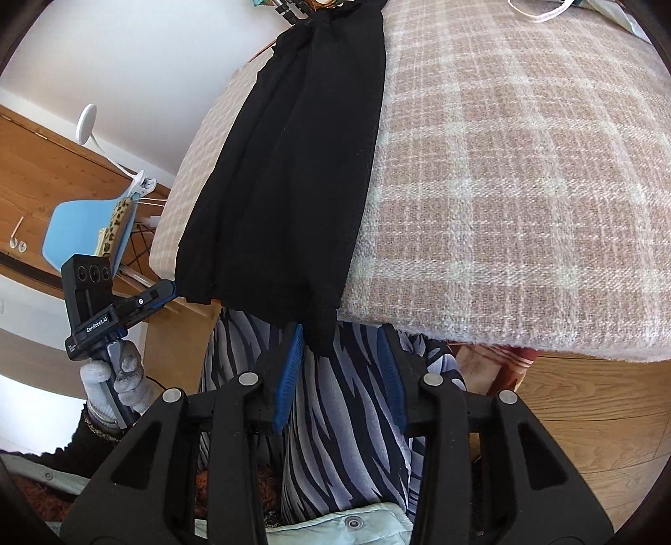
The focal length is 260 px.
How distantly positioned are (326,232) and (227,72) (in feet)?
2.757

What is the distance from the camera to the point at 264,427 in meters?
0.065

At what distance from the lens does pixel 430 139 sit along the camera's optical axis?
0.124 m

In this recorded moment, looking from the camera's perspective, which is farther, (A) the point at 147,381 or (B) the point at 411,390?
(A) the point at 147,381

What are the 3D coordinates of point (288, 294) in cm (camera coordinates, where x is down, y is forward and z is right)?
(1.3, 15.8, -3.0)

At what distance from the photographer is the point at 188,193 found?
404 mm

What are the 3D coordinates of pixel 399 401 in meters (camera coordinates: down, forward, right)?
(0.042, 0.076, 0.020)

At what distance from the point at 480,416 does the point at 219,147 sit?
46.2cm

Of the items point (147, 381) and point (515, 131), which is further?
point (147, 381)

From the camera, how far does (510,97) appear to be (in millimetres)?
97

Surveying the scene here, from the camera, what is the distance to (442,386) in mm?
73

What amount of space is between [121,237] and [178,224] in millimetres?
327

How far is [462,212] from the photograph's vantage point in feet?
0.341

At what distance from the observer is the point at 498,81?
4.11 inches

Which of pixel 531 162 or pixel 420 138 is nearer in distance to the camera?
pixel 531 162

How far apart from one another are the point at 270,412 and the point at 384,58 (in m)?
0.259

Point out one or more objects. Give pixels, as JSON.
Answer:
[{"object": "light blue chair", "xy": [84, 227]}]

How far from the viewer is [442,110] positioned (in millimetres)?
124
